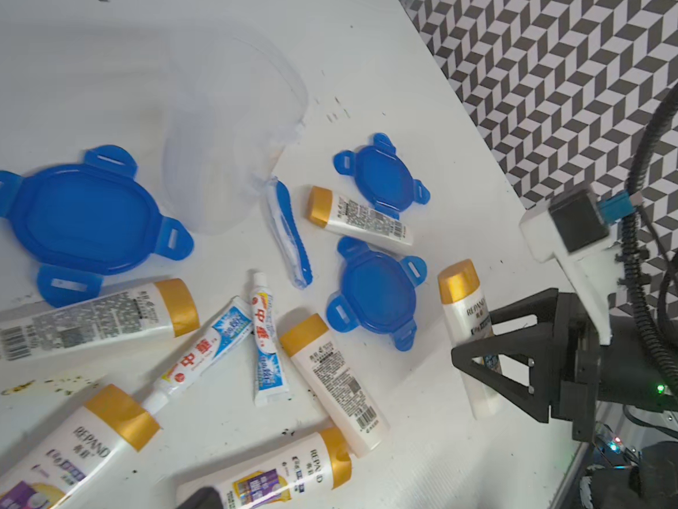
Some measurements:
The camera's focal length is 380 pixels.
* **lateral correction for the tube @ (309, 347):** left
* **the tube @ (309, 347) distance from viewpoint:** 33.4 centimetres
